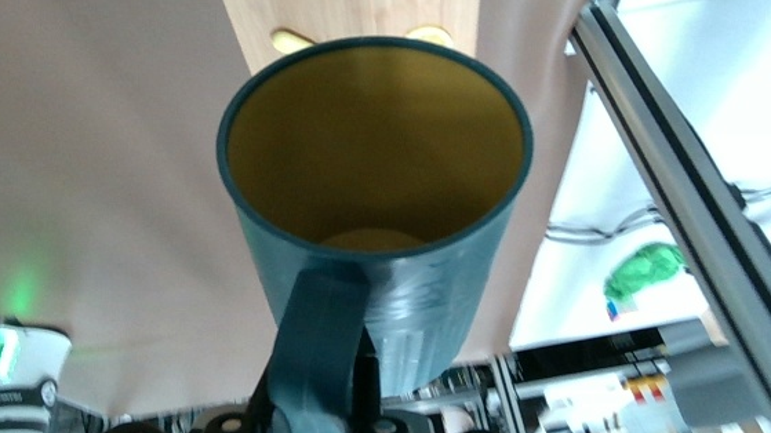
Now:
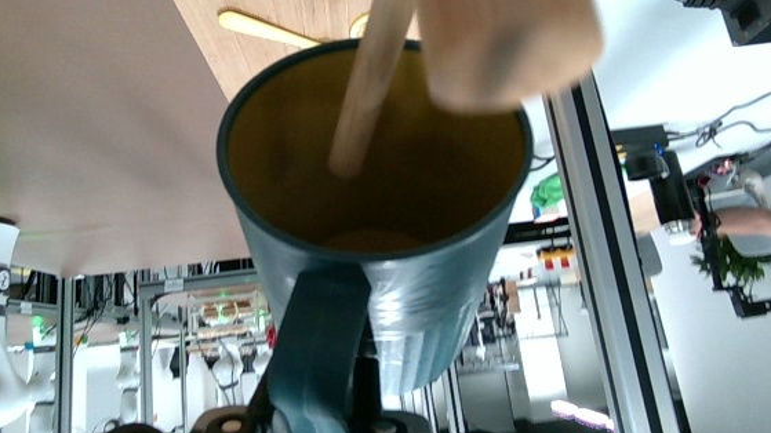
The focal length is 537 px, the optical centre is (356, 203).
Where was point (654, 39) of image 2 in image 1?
[704, 64]
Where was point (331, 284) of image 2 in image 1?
moved
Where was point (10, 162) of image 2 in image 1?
[69, 246]
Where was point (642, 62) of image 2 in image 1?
[697, 96]
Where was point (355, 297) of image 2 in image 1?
moved
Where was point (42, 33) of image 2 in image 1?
[111, 75]
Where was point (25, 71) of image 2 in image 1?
[93, 123]
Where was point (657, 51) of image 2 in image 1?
[710, 80]
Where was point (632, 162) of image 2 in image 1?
hidden
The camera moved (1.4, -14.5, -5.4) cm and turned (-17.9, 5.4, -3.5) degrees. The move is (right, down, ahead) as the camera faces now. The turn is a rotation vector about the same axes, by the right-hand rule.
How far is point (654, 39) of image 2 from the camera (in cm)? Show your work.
Same point in image 1: (704, 64)
Lens distortion: small
Corrected for the turn = (704, 64) rotated by (17.9, -5.4, 3.5) degrees = (689, -99)
Disparity in y = -99 - 39 = -138 px
Pixels from centre = -99 - 203 = -302 px
Depth = (focal length · move down - pixels from centre · move ahead) / disparity = (537 · (-14.5) - (-302) · (-5.4)) / (-138) = (-7786.5 - 1630.8) / (-138) = -9417.3 / (-138) = 68.2 cm
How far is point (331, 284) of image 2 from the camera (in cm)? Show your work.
Same point in image 1: it moved, so can't triangulate
Depth by eye ≈ 12.0 cm
